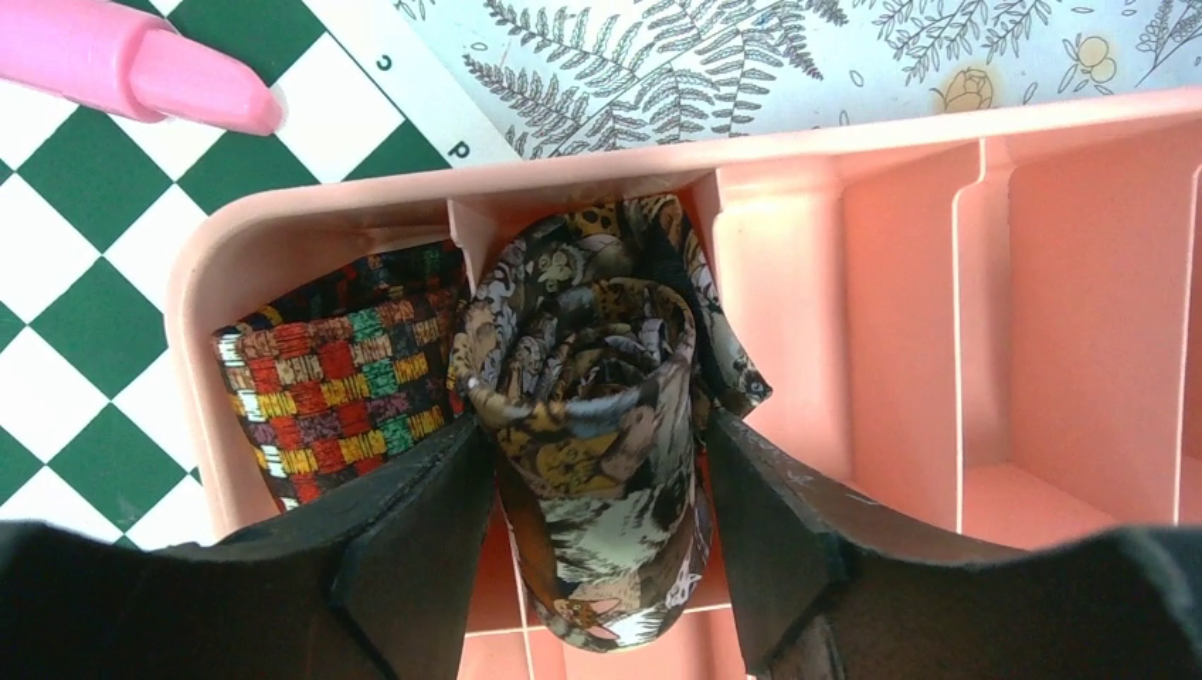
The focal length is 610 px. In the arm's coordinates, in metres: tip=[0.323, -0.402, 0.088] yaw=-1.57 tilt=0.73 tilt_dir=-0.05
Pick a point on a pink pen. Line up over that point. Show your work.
Pink pen: at (90, 50)
Where the gripper would land: (595, 423)
Error right in the image ≈ -0.141 m
Error up in the image ≈ 0.097 m
Image right, in the arm's axes = (cos(yaw), sin(yaw)) = (cos(-1.57), sin(-1.57)) = (0.001, -1.000)
Image up, in the arm's axes = (-sin(yaw), cos(yaw)) = (1.000, 0.001)
Move = error right × image right + error up × image up = -0.141 × (0.001, -1.000) + 0.097 × (1.000, 0.001) = (0.097, 0.141) m
Goal = tip + move = (0.323, -0.402) + (0.097, 0.141) = (0.420, -0.261) m
Length of the move = √(0.097² + 0.141²) = 0.171 m
Already lined up (within 0.02 m)? 0.171 ≥ 0.02, so no
